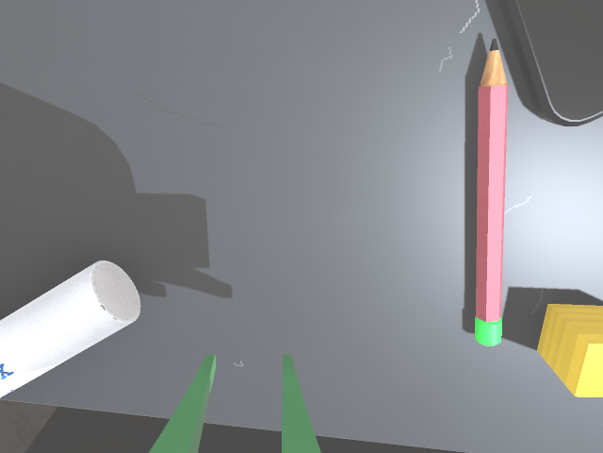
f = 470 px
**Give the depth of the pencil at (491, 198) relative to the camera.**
About 13.6 cm.

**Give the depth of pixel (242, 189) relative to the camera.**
About 14.3 cm.

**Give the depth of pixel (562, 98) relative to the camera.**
About 12.6 cm.

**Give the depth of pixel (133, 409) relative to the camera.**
About 16.9 cm.

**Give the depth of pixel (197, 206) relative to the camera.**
About 14.5 cm.

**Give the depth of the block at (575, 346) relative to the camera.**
About 13.9 cm.

